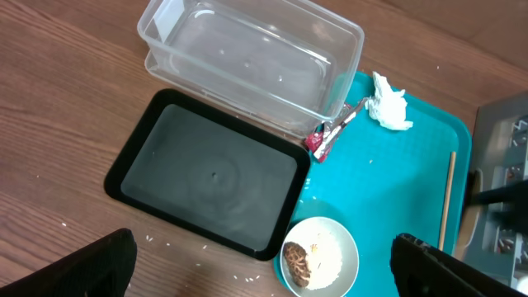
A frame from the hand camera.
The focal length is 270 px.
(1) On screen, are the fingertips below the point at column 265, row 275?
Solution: No.
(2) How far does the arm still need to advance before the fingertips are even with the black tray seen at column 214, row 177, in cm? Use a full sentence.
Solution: Ignoring sideways offset, the black tray seen at column 214, row 177 is ahead of the fingertips along the gripper's pointing direction by 29.7 centimetres.
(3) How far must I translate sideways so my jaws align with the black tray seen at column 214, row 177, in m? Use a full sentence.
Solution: The lateral move that lines the hand up with the black tray seen at column 214, row 177 is 0.080 metres left.
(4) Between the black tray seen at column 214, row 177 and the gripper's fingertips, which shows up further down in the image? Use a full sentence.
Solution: The gripper's fingertips are further down in the image.
